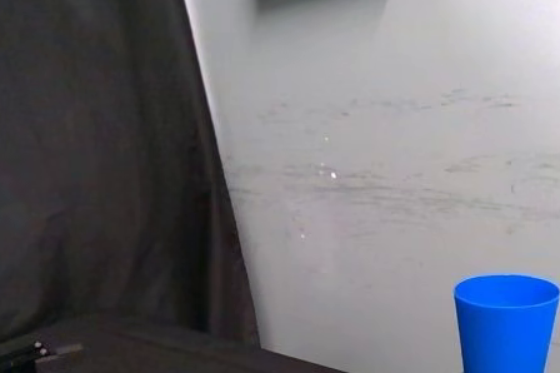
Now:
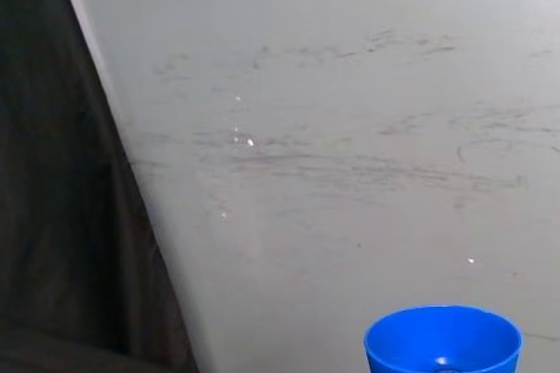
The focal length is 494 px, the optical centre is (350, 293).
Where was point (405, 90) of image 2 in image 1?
[470, 136]
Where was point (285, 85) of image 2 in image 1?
[368, 130]
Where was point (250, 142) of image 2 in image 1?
[333, 175]
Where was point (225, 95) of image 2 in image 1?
[316, 136]
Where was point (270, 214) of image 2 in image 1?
[344, 236]
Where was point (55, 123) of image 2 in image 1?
[175, 153]
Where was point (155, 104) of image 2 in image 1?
[254, 142]
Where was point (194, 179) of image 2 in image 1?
[280, 205]
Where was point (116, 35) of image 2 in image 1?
[229, 86]
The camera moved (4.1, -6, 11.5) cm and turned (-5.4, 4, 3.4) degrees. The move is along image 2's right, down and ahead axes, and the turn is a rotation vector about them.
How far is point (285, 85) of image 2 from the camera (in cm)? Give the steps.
Match in image 1: (368, 130)
Lens distortion: small
Corrected for the turn = (368, 130) rotated by (5.4, -4, -3.4) degrees = (322, 77)
Disparity in x = 322 - 285 = 37 px
Pixels from centre = 322 - 350 = -28 px
Depth = (focal length · move right - pixels from centre · move ahead) / disparity = (494 · 4.1 - (-28) · 11.5) / 37 = (2025.4 - (-322)) / 37 = 2347.4 / 37 = 63.4 cm
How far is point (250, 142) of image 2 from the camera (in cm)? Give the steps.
Match in image 1: (333, 175)
Lens distortion: small
Corrected for the turn = (333, 175) rotated by (5.4, -4, -3.4) degrees = (289, 126)
Disparity in x = 289 - 250 = 39 px
Pixels from centre = 289 - 350 = -61 px
Depth = (focal length · move right - pixels from centre · move ahead) / disparity = (494 · 4.1 - (-61) · 11.5) / 39 = (2025.4 - (-701.5)) / 39 = 2726.9 / 39 = 69.9 cm
